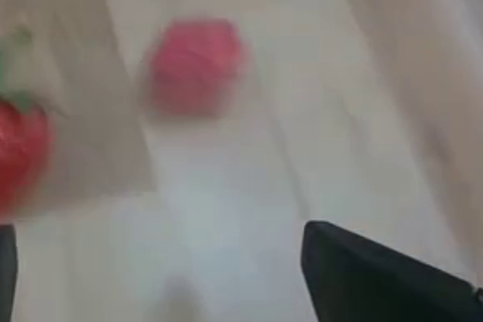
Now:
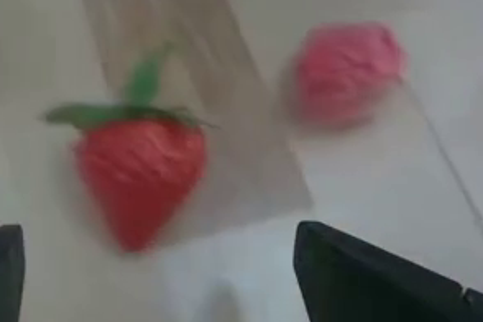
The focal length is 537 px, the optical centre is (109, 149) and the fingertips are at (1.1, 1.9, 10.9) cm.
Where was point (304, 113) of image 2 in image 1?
[158, 100]
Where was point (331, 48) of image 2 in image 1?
[179, 43]
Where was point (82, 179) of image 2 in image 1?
out of view
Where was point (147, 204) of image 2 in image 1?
out of view
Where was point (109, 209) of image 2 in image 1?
out of view
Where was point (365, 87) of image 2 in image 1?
[207, 81]
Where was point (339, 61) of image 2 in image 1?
[184, 55]
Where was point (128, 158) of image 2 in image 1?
out of view
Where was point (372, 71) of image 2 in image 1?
[213, 67]
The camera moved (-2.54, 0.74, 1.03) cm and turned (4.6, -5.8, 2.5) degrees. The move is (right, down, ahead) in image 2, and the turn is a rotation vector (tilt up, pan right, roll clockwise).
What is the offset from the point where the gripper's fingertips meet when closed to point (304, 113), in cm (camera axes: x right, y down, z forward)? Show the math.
Same point in image 1: (158, 100)
Lens distortion: small
With the camera's turn undone = (158, 100) rotated by (-4.6, 5.8, -2.5) degrees = (212, 140)
Disparity in x = 212 - 304 = -92 px
Pixels from centre = 212 - 109 = 103 px
Depth = (focal length · move right - pixels from centre · move ahead) / disparity = (537 · (-2.54) - 103 · 1.03) / (-92) = (-1363.98 - 106.09) / (-92) = -1470.07 / (-92) = 16.0 cm
Right of the camera = (x - centre x) · depth / focal length = (304 - 109) · 16.0 / 537 = 5.8 cm
Down from the camera = (y - centre y) · depth / focal length = (113 - 149) · 16.0 / 537 = -1.1 cm
From the fingertips = (right, down, depth) - fingertips = (5.8, -1.1, 16.0) - (1.1, 1.9, 10.9) = (4.7, -3.0, 5.1) cm
Between the fingers? no
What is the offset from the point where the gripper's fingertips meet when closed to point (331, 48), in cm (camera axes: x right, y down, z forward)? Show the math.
Same point in image 1: (179, 43)
Lens distortion: small
With the camera's turn undone = (179, 43) rotated by (-4.6, 5.8, -2.5) degrees = (230, 82)
Disparity in x = 230 - 331 = -101 px
Pixels from centre = 230 - 109 = 121 px
Depth = (focal length · move right - pixels from centre · move ahead) / disparity = (537 · (-2.54) - 121 · 1.03) / (-101) = (-1363.98 - 124.63) / (-101) = -1488.61 / (-101) = 14.7 cm
Right of the camera = (x - centre x) · depth / focal length = (331 - 109) · 14.7 / 537 = 6.1 cm
Down from the camera = (y - centre y) · depth / focal length = (48 - 149) · 14.7 / 537 = -2.8 cm
From the fingertips = (right, down, depth) - fingertips = (6.1, -2.8, 14.7) - (1.1, 1.9, 10.9) = (5.0, -4.7, 3.8) cm
Between the fingers? no
